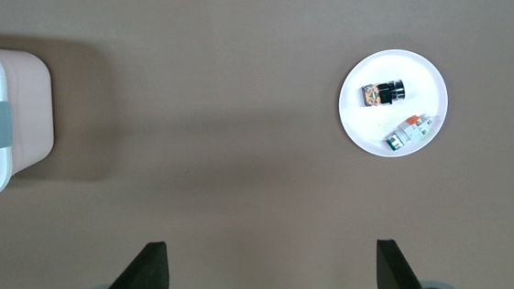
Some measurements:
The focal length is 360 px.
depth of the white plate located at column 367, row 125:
624 millimeters
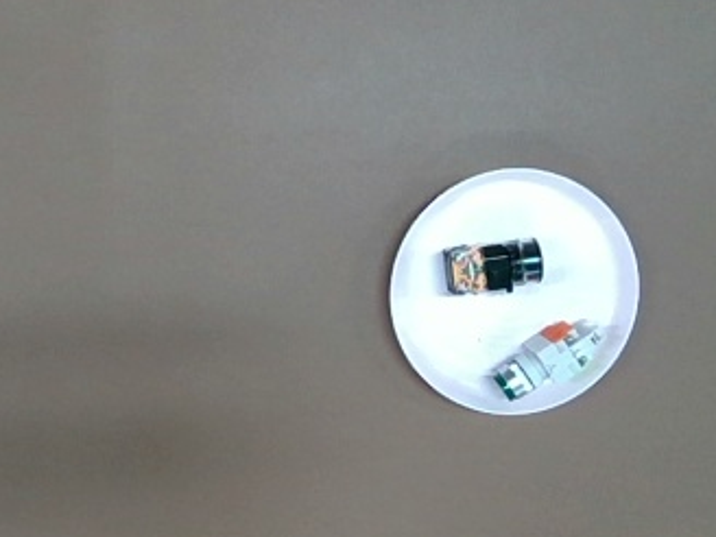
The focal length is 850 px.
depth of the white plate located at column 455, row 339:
646 millimeters
